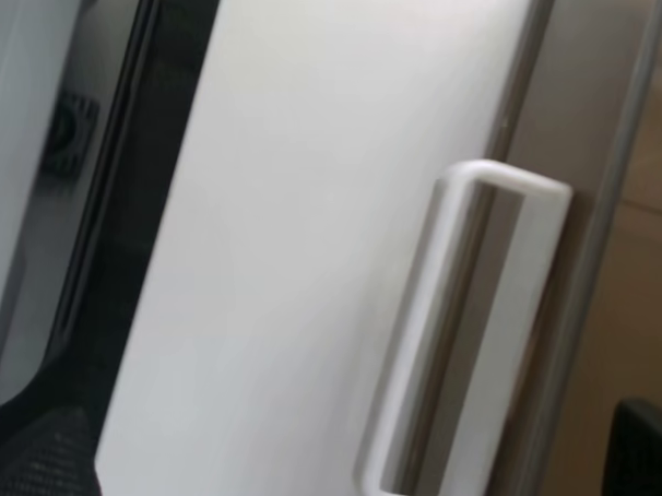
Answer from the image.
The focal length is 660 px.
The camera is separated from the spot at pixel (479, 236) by 22.9cm.
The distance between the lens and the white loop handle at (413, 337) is 17.9cm.
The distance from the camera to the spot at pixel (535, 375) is 17.3cm.
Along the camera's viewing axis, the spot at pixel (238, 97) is 23.5cm out.
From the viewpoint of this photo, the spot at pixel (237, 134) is 23.6cm away.
